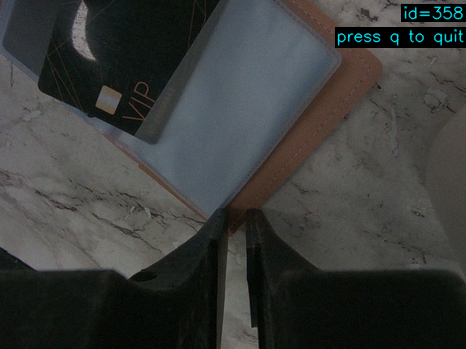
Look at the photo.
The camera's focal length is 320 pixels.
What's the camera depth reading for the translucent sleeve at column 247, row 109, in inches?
Approx. 5 in.
